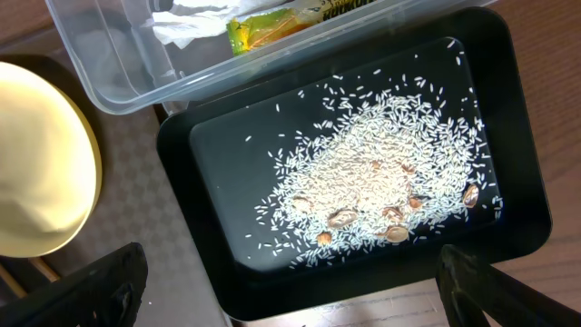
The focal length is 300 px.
the black tray seen at column 260, row 292 width across ... 27.3 centimetres.
the black tray seen at column 260, row 292 z-depth ... 28.5 centimetres.
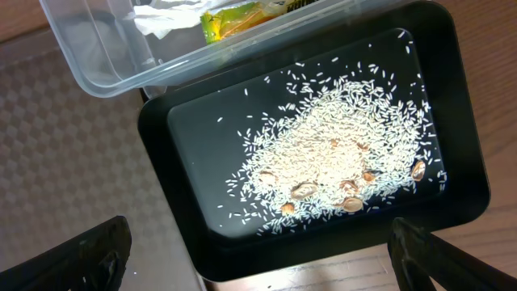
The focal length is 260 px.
the black tray seen at column 232, row 255 z-depth ... 28.6 centimetres.
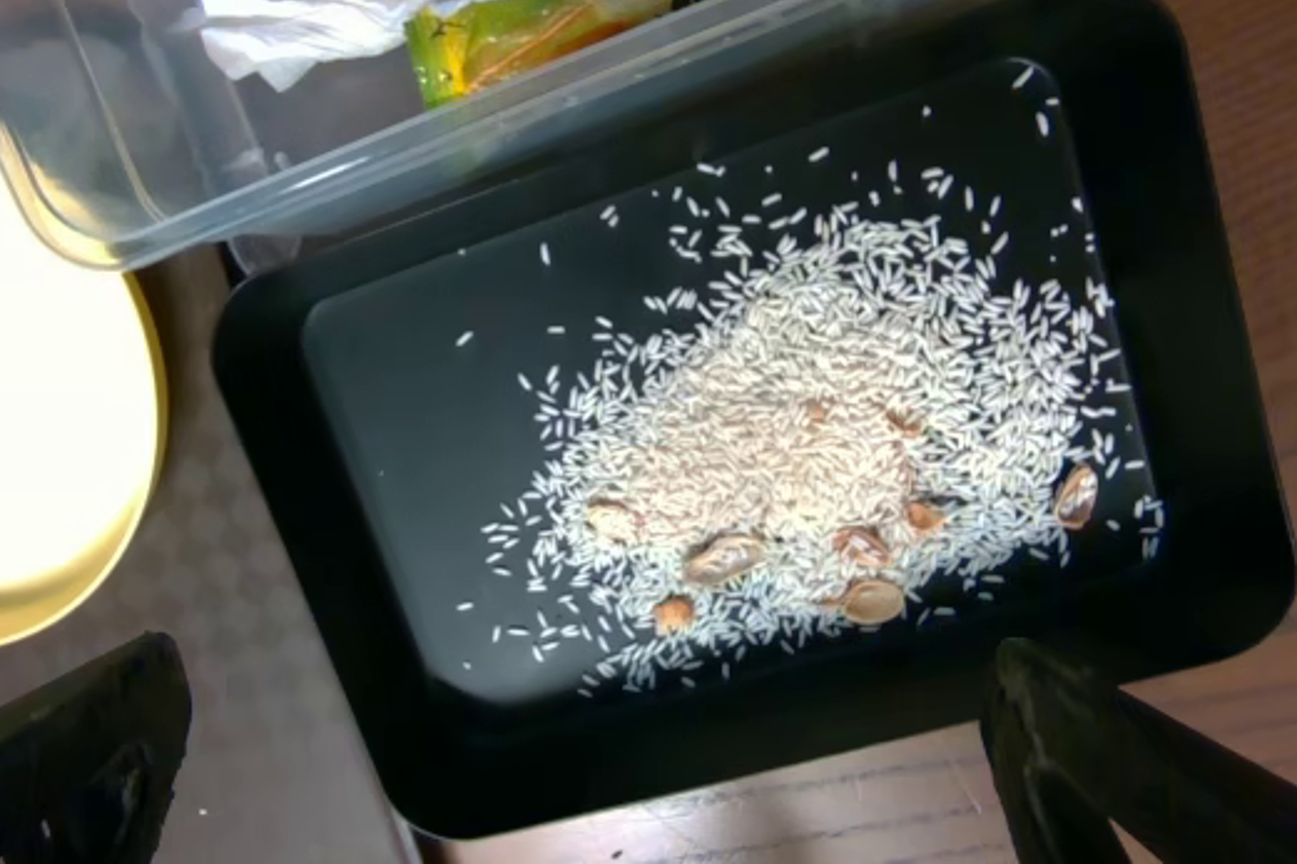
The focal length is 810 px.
the black tray seen at column 359, row 392 z-depth ... 27.2 centimetres.
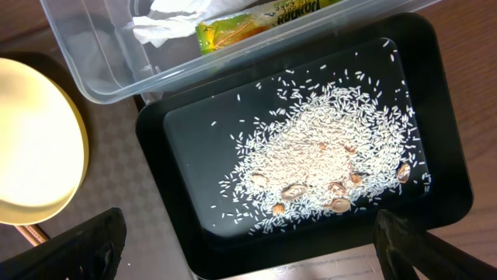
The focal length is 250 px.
the black tray seen at column 225, row 253 z-depth ... 28.5 centimetres.
